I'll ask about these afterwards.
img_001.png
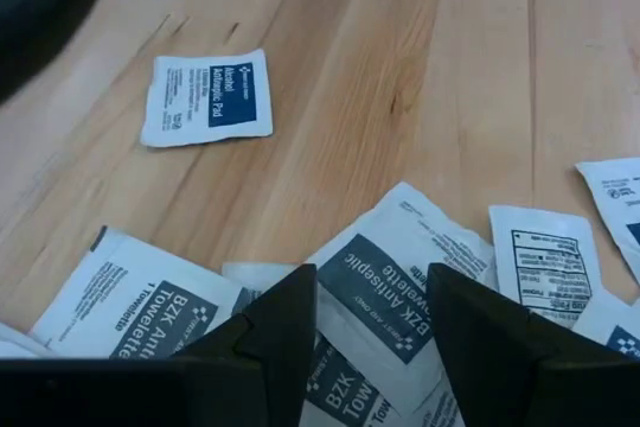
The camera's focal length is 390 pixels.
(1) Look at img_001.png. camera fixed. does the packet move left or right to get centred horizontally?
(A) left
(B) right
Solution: B
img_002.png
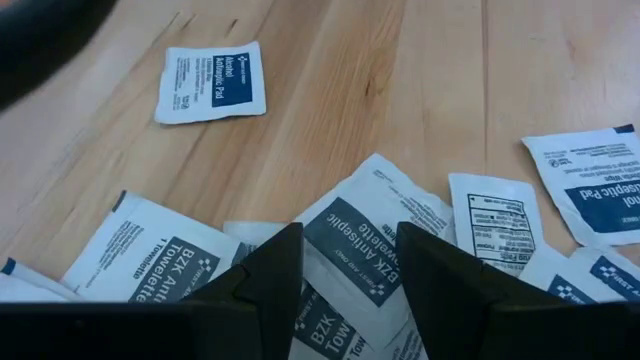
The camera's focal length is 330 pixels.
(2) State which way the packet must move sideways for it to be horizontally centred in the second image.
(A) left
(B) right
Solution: B
